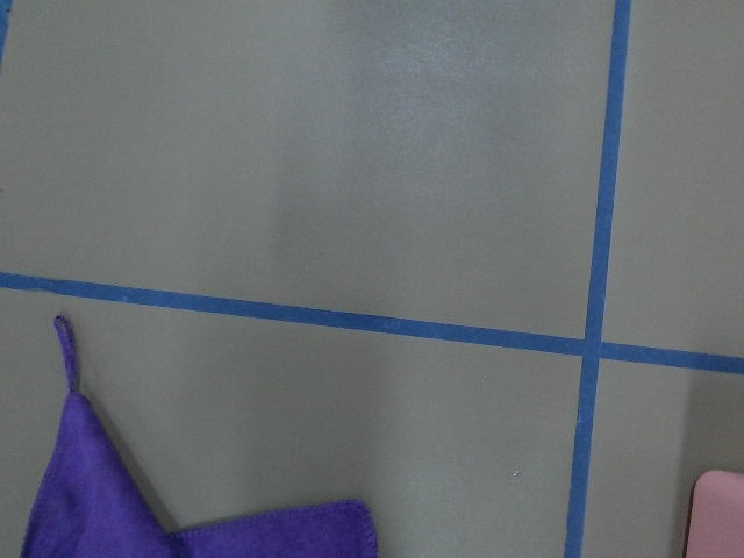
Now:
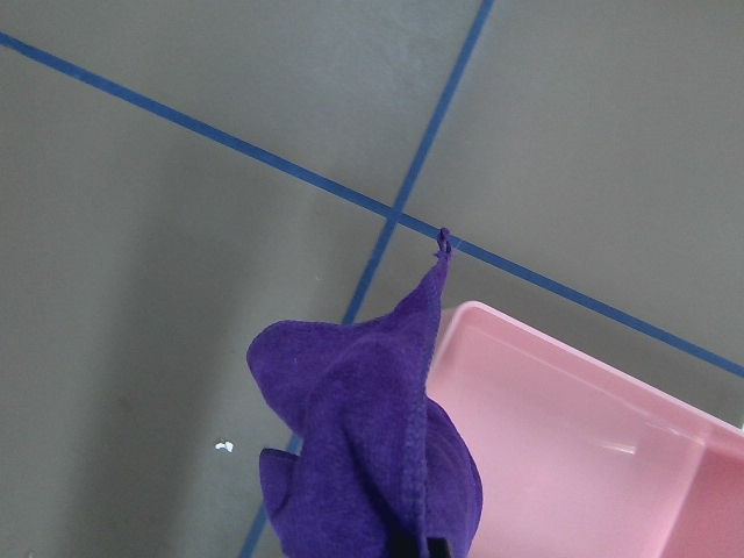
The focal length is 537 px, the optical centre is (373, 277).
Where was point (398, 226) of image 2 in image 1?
[601, 362]
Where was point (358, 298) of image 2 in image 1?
[576, 484]
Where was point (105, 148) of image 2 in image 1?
[182, 380]
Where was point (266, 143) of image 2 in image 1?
[382, 306]
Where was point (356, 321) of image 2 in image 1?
[583, 519]
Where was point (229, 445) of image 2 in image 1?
out of view
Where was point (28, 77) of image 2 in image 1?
[68, 320]
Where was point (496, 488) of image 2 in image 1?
out of view
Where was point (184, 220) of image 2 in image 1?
[306, 444]
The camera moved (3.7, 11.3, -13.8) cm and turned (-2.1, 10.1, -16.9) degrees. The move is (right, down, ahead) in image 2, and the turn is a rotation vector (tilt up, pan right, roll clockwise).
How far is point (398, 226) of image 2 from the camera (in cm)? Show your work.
Same point in image 1: (601, 362)
Lens distortion: small
With the camera's turn undone = (601, 362) rotated by (2.1, -10.1, 16.9) degrees = (467, 384)
Disparity in y = 384 - 226 = 158 px
Pixels from centre = 384 - 277 = 107 px
Depth = (focal length · move down - pixels from centre · move ahead) / disparity = (537 · 11.3 - 107 · (-13.8)) / 158 = (6068.1 - (-1476.6)) / 158 = 7544.7 / 158 = 47.8 cm
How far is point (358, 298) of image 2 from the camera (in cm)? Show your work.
Same point in image 1: (576, 484)
Lens distortion: small
With the camera's turn undone = (576, 484) rotated by (2.1, -10.1, 16.9) degrees = (412, 488)
Disparity in y = 488 - 298 = 190 px
Pixels from centre = 488 - 277 = 211 px
Depth = (focal length · move down - pixels from centre · move ahead) / disparity = (537 · 11.3 - 211 · (-13.8)) / 190 = (6068.1 - (-2911.8)) / 190 = 8979.9 / 190 = 47.3 cm
